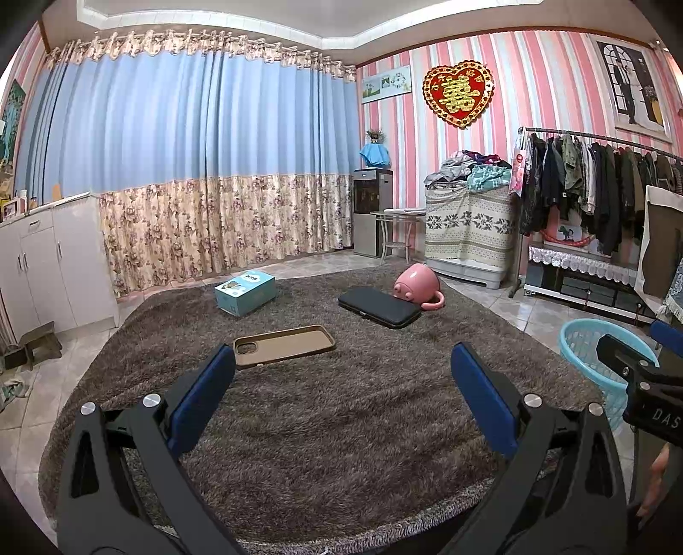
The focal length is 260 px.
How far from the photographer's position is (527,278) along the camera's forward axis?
1755mm

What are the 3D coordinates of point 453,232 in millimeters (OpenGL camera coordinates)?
(951, 335, -2078)

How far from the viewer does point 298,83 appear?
2421mm

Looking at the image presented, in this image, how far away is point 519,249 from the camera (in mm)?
1875

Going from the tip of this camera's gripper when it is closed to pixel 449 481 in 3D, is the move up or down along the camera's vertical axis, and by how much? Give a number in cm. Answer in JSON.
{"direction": "down", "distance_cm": 13.8}

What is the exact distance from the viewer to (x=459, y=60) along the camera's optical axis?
1910mm

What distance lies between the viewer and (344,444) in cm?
20.8

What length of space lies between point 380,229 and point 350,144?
1172 mm

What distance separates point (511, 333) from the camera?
376 millimetres

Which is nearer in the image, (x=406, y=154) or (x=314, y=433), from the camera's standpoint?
(x=314, y=433)

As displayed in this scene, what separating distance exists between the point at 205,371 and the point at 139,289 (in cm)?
250.2

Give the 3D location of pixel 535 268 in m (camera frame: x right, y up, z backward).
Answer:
(1.547, 0.027, -1.691)

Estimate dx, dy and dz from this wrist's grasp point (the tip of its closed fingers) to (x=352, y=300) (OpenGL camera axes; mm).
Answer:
(22, -21, -378)

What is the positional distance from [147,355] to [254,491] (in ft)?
0.936

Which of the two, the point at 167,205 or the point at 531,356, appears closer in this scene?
the point at 531,356

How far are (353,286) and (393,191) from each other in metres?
2.683

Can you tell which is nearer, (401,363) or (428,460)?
(428,460)

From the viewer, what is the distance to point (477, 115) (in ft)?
6.640

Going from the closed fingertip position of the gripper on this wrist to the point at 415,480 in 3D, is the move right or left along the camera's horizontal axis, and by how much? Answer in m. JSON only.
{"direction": "right", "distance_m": 0.061}

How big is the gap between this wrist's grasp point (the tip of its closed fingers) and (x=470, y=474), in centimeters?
17.6

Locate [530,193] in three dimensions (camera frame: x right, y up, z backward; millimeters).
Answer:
(1355, 563, -1477)

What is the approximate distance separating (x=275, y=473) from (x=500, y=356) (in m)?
0.314

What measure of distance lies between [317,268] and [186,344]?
2.250m

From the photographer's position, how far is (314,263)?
2799 mm

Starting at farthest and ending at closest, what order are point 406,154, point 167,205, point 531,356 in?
point 406,154 > point 167,205 > point 531,356

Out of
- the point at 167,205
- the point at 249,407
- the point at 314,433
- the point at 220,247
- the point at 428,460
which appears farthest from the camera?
the point at 220,247

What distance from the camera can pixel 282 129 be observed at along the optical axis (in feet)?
8.104
